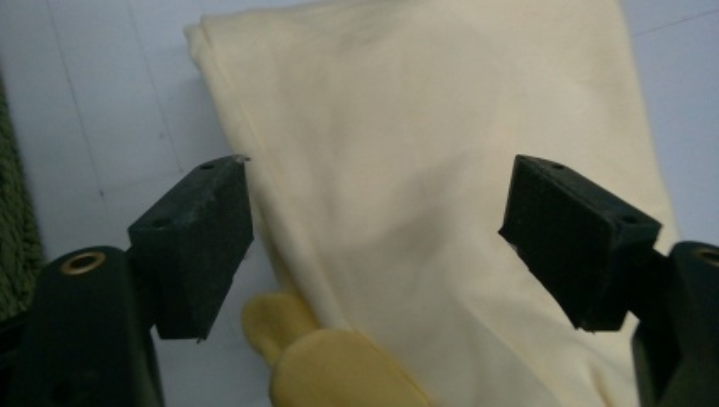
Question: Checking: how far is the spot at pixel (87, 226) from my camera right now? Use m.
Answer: Roughly 0.136 m.

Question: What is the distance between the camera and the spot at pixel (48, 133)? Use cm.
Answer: Looks like 14.2 cm.

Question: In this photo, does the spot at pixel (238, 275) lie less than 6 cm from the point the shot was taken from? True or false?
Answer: False.

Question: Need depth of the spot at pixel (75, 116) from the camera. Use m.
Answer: Looks like 0.146 m.

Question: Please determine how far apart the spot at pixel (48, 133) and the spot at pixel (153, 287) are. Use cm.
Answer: approx 11.4 cm

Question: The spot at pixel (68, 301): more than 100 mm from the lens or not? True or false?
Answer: False.

